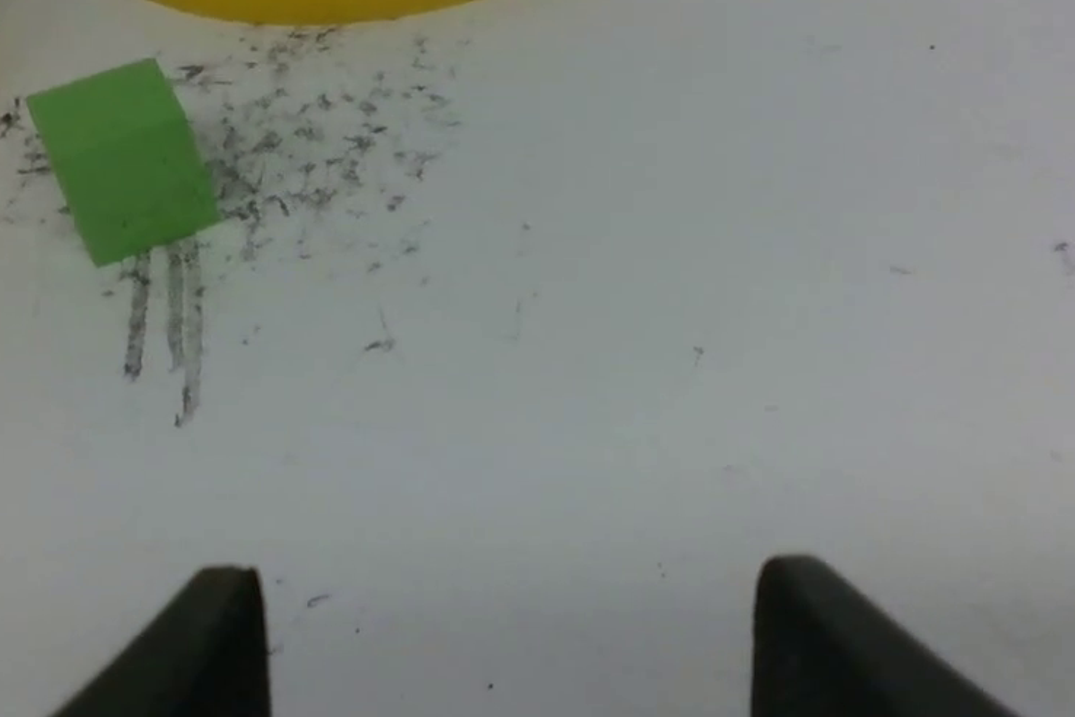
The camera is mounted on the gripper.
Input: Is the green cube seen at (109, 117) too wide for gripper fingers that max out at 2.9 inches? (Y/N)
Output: N.
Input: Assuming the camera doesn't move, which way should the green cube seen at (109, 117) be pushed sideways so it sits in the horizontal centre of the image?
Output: right
